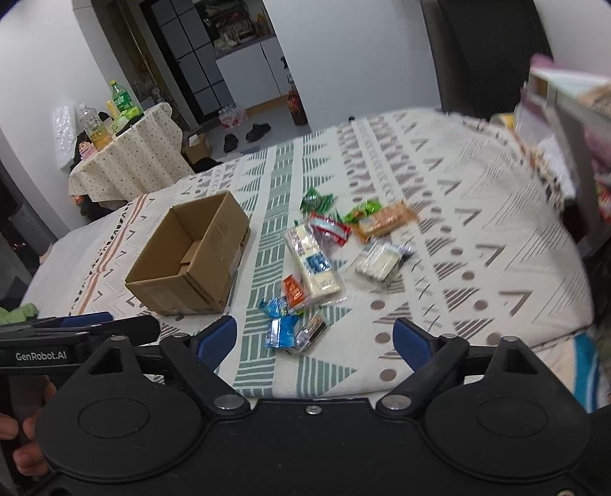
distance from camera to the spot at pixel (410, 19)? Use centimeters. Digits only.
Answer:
112.9
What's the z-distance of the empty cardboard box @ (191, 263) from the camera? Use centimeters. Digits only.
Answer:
36.2
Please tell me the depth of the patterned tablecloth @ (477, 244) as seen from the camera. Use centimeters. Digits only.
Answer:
34.9
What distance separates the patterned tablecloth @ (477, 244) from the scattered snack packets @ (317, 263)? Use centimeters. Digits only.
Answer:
22.8
